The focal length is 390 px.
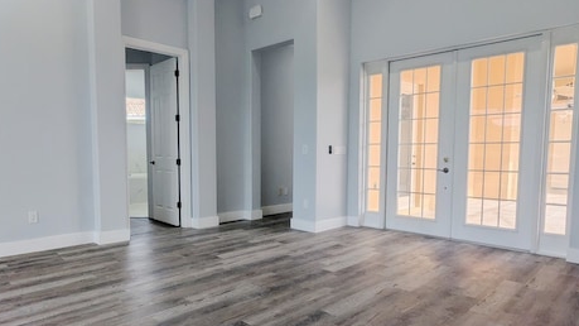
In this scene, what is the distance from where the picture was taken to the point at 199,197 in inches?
215

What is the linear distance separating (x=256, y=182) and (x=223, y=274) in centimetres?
295

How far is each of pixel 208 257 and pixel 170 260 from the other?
1.26 feet

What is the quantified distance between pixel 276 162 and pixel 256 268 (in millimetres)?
3478

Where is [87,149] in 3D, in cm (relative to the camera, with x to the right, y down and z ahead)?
(-238, -15, 449)

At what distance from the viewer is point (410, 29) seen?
16.6ft

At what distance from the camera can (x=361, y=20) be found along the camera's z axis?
218 inches

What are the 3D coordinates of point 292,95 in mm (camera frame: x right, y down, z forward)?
(34, -1221, 7149)

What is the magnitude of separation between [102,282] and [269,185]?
3853 millimetres

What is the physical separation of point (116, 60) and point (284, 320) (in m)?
3.63

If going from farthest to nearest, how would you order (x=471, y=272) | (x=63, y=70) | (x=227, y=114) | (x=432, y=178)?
1. (x=227, y=114)
2. (x=432, y=178)
3. (x=63, y=70)
4. (x=471, y=272)

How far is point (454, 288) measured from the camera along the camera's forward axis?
3141mm

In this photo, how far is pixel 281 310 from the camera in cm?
266

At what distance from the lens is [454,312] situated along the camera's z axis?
2678 millimetres

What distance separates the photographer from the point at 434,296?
296 centimetres

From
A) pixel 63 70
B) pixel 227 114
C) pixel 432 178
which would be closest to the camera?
pixel 63 70

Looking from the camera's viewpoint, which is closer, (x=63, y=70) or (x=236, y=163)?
(x=63, y=70)

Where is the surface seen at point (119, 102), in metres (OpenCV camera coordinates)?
(-2.02, -0.71, 4.57)

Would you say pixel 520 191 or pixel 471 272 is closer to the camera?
pixel 471 272

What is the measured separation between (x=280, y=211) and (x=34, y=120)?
160 inches

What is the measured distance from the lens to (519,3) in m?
4.27

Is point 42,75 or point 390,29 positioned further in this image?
point 390,29

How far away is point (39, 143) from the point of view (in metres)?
4.14
